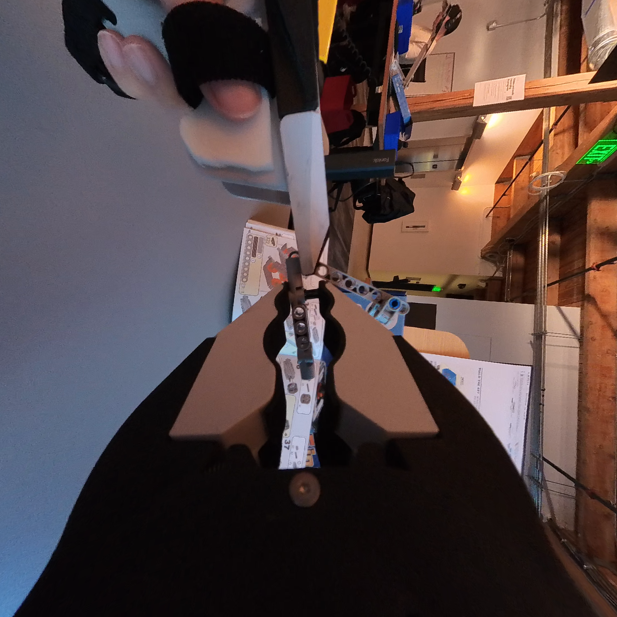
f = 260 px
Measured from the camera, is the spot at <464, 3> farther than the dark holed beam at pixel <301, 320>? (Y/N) Y
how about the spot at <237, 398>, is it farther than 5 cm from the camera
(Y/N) Y
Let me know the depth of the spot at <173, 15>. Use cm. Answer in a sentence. Relative to the camera, the spot at <173, 15> sits at a depth of 8.2 cm.
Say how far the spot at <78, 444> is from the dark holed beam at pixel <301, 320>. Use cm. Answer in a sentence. The real-world distance between the spot at <78, 444> and the dark holed beam at pixel <301, 320> is approximately 19.6 cm.
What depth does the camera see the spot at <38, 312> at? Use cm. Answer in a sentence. Along the camera's viewing axis, the spot at <38, 312> is 16.2 cm out.
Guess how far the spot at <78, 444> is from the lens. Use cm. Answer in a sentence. Relative to the camera, the spot at <78, 444> sits at a depth of 19.0 cm.
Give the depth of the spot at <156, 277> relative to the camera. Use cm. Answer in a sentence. From the viewpoint of this photo, the spot at <156, 277> is 23.9 cm away.
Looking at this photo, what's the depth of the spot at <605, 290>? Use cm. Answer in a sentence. The image puts the spot at <605, 290> at a depth of 318.1 cm.
